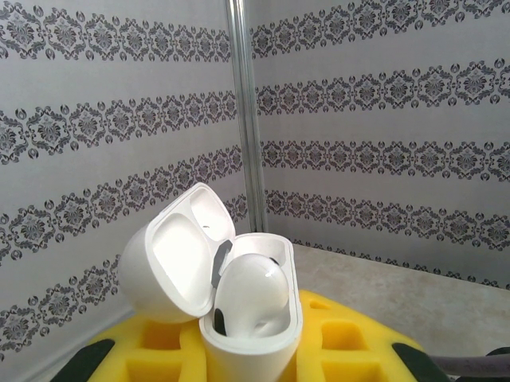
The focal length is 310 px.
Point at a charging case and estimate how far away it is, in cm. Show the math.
Location: (170, 264)
Endpoints: (153, 219), (293, 353)
Apparent size = sqrt((293 - 153)^2 + (353 - 219)^2) = 194 px
Real size: about 3.9 cm
Distance from the camera = focal length * real size / apparent size = 310 * 3.9 / 194 = 6.2 cm
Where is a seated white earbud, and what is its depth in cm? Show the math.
Location: (252, 294)
Endpoints: (216, 290), (286, 304)
Apparent size = sqrt((286 - 216)^2 + (304 - 290)^2) = 71 px
Real size: about 1.5 cm
Distance from the camera = focal length * real size / apparent size = 310 * 1.5 / 71 = 6.5 cm
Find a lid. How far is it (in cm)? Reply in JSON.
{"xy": [190, 236], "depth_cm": 7.7}
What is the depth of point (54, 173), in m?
0.474
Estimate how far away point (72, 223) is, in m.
0.501
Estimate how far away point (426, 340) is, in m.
0.442
